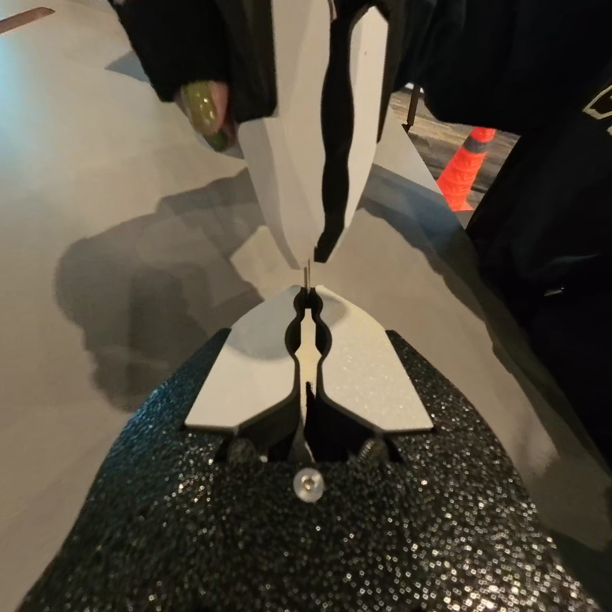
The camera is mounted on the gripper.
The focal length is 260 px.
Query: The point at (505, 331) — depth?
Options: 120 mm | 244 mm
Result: 244 mm
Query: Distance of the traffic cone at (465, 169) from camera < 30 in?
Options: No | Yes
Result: No
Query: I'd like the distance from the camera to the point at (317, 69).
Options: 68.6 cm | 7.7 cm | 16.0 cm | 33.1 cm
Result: 7.7 cm
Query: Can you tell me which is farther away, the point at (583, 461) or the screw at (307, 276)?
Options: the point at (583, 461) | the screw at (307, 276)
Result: the point at (583, 461)
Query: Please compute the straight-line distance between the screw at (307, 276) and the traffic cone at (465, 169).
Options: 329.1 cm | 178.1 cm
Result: 178.1 cm
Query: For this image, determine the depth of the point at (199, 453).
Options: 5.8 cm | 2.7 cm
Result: 5.8 cm
